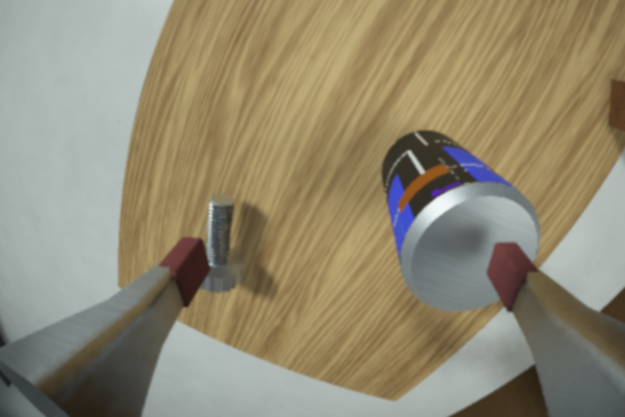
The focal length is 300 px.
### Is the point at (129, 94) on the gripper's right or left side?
left

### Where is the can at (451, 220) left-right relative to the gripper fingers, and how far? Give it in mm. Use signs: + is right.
39

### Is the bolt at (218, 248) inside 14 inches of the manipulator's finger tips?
yes

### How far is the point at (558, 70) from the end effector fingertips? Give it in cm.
22.9

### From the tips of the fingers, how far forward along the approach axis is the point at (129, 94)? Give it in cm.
14.0

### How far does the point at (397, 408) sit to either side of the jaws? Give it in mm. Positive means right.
73

